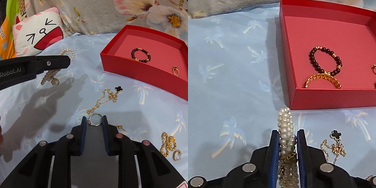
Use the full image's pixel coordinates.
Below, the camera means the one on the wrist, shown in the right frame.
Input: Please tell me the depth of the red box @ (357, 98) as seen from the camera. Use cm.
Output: Looks like 21.7 centimetres.
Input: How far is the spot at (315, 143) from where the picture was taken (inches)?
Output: Approximately 7.7 inches.
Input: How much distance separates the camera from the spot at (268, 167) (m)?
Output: Estimated at 0.081 metres.
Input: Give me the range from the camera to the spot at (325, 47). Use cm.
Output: The spot at (325, 47) sits about 30.2 centimetres away.
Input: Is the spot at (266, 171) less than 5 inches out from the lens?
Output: yes
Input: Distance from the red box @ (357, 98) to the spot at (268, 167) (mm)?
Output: Close to 176 millimetres.
